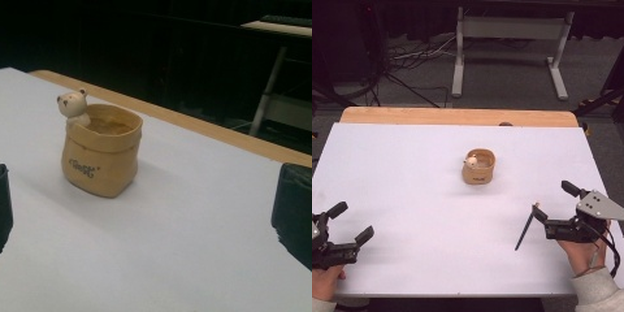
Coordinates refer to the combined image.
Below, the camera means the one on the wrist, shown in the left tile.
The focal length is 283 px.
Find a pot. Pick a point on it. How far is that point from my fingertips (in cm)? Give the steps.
Where the fingertips would meet: at (137, 177), depth ~ 11.2 cm
Pot: at (101, 156), depth ~ 27.2 cm
Ahead = object depth - fingertip depth = 27.2 - 11.2 = 16.0 cm
Right of the fingertips ~ -2.1 cm
Down from the fingertips ~ -0.8 cm
Total distance = sqrt(ahead**2 + right**2 + down**2) = sqrt(16.0**2 + (-2.1)**2 + (-0.8)**2) = 16.2 cm
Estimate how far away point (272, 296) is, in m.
0.218
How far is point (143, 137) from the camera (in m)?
0.426
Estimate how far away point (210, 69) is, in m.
2.065
